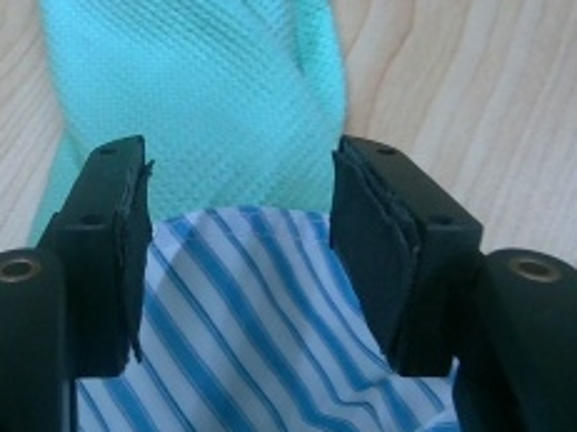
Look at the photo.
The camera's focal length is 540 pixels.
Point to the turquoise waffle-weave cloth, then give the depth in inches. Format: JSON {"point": [198, 41], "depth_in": 6}
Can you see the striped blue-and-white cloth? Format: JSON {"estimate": true}
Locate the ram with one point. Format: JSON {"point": null}
